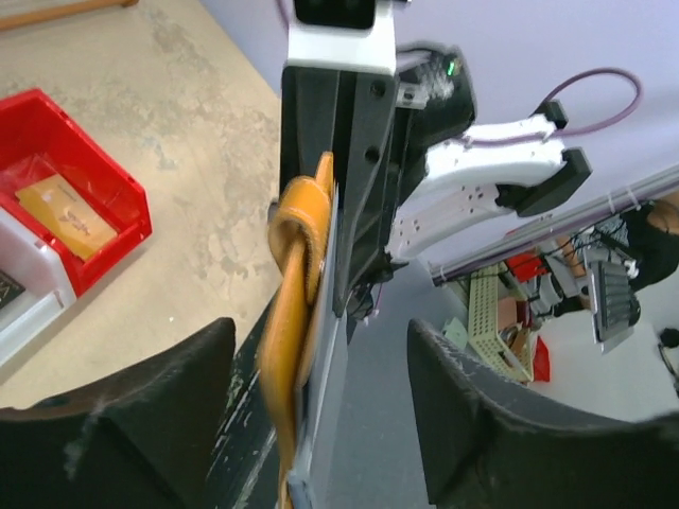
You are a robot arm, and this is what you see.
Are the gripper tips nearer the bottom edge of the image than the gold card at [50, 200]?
yes
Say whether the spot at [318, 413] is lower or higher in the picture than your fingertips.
lower
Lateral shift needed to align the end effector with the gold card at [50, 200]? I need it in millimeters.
left by 316
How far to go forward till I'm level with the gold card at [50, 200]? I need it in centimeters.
27.2
